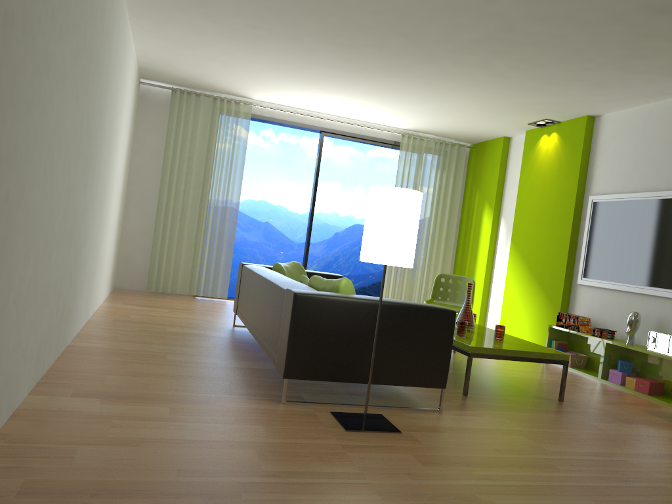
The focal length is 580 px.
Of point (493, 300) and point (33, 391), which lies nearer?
point (33, 391)

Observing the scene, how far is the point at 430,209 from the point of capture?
8.31 meters

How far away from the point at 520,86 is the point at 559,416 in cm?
319

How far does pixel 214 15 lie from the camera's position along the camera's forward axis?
15.5 ft

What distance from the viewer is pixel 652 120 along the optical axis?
547cm

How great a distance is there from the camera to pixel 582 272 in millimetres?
6079

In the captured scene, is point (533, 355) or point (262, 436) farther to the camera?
point (533, 355)

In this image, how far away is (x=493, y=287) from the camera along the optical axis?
7.72m

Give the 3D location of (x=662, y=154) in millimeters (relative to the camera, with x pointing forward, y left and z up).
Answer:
(5306, -2976, 888)

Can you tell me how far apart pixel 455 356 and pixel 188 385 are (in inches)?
119

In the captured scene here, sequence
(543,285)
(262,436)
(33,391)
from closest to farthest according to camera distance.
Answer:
(262,436) < (33,391) < (543,285)

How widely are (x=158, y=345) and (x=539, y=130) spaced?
201 inches

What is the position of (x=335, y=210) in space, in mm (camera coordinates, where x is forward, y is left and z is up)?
(14316, 8, 1009)

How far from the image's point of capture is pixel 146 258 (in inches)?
291

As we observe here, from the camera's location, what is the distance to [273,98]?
289 inches

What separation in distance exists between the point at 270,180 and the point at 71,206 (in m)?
10.7

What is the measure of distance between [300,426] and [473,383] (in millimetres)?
1999

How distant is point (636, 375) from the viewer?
5236 millimetres

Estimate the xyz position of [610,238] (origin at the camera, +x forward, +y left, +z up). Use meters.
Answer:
(5.75, -2.71, 0.13)

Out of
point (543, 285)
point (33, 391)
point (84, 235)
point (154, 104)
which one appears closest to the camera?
point (33, 391)

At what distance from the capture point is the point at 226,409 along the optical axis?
9.81 feet

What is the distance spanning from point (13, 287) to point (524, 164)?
6215mm

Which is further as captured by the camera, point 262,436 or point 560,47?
point 560,47
